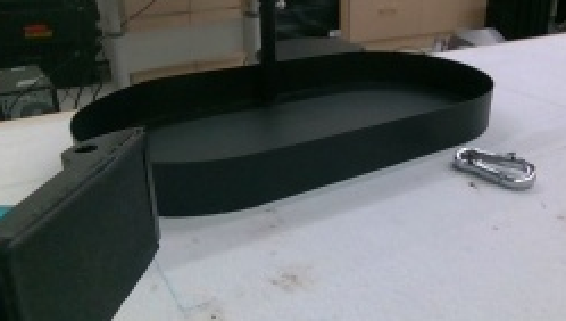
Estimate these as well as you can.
Prompt: i need the depth for the tray @ x=330, y=151
Use mm.
Response: 269

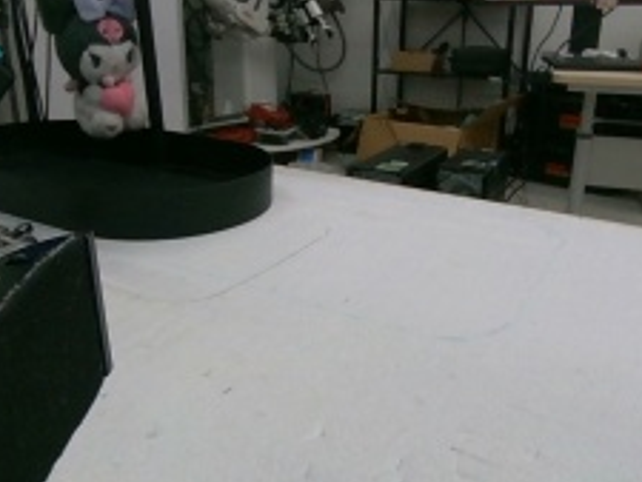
Prompt: i need the depth for the spot at x=69, y=75
Use mm.
Response: 483

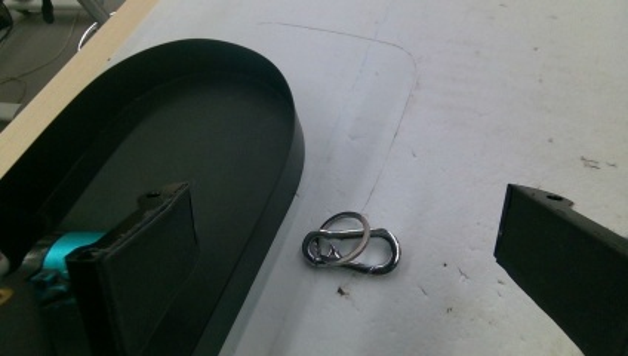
Prompt: i need the depth for the black oval tray @ x=292, y=149
Use mm.
Response: 166

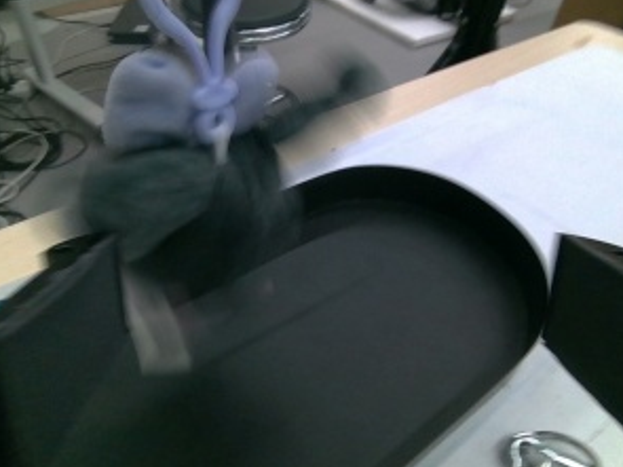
Prompt: i need the depth for the black oval plastic tray @ x=431, y=324
Use mm.
Response: 255

